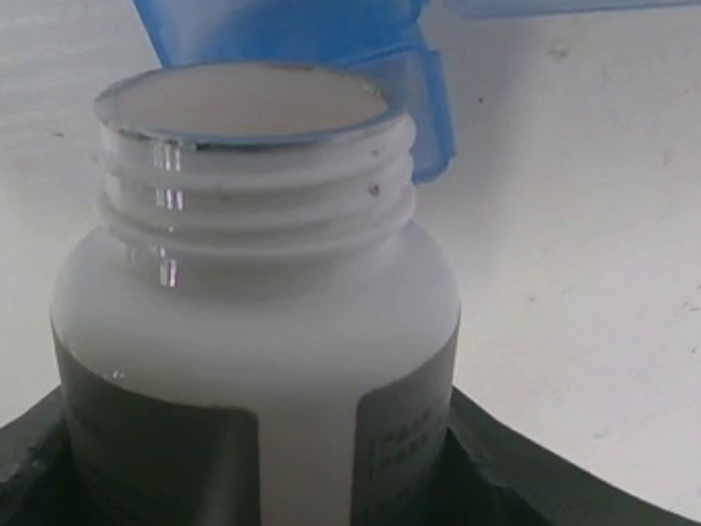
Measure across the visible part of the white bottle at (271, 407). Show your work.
Actual size ≈ 4.7 cm
Edges: (64, 385), (444, 427)
Apparent size = √((444 - 64)² + (427 - 385)²) = 382 px
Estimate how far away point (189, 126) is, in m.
0.086
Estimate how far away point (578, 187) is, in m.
0.163
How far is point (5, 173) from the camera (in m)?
0.154
